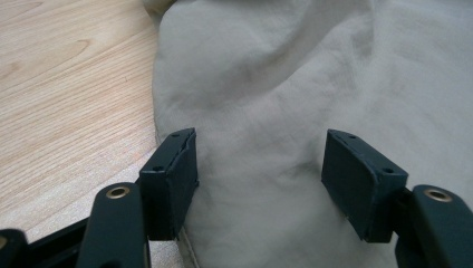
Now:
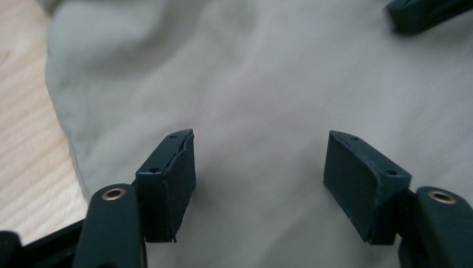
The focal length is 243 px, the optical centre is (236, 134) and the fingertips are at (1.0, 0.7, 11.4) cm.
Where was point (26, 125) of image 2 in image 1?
[103, 127]
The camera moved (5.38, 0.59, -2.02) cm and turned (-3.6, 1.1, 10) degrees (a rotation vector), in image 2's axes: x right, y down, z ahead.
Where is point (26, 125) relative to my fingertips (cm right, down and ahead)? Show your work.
In image 1: (103, 127)
Lens distortion: small
Corrected for the turn = (103, 127) rotated by (3.6, -1.1, -10) degrees = (96, 136)
Disparity in x = 96 - 26 = 70 px
Pixels from centre = 96 - 236 = -140 px
Depth = (focal length * move right - pixels from centre * move ahead) / disparity = (243 * 5.38 - (-140) * (-2.02)) / 70 = (1307.34 - 282.8) / 70 = 1024.54 / 70 = 14.6 cm
Right of the camera: about -12.8 cm
Down from the camera: about -0.5 cm
Offset = (right, down, depth) - fingertips = (-12.8, -0.5, 14.6) - (1.0, 0.7, 11.4) = (-13.8, -1.2, 3.2) cm
Between the fingers? no
